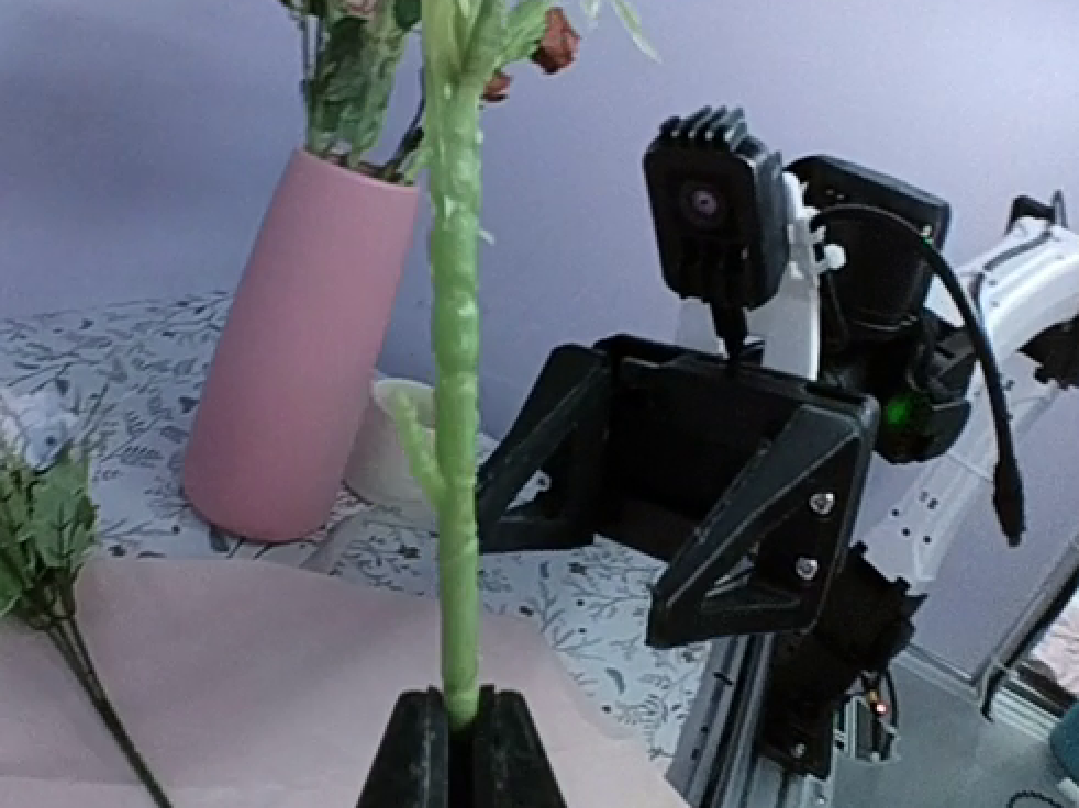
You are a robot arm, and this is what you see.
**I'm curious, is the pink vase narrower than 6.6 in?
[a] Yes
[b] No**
a

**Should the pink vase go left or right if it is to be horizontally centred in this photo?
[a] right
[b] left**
a

